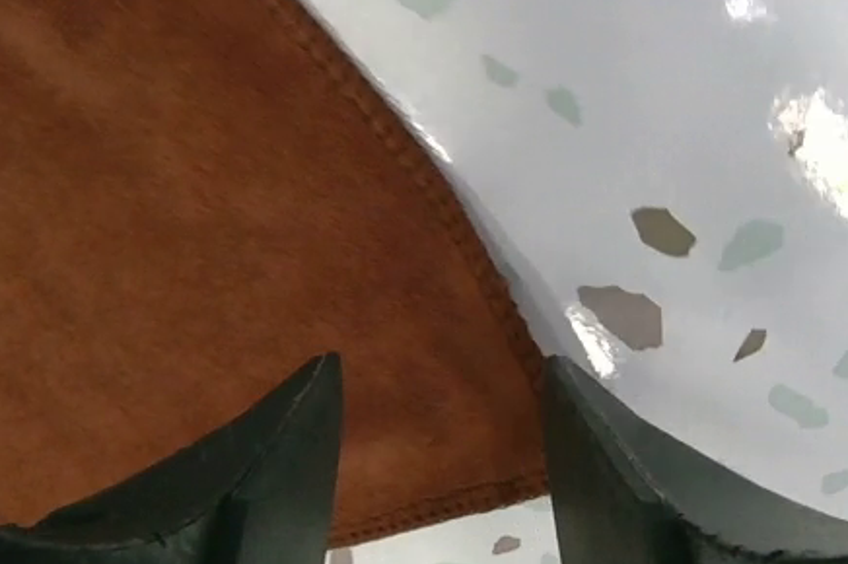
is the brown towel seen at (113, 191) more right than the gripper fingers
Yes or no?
No

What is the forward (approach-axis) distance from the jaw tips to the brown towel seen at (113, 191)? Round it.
Estimated 5 cm.

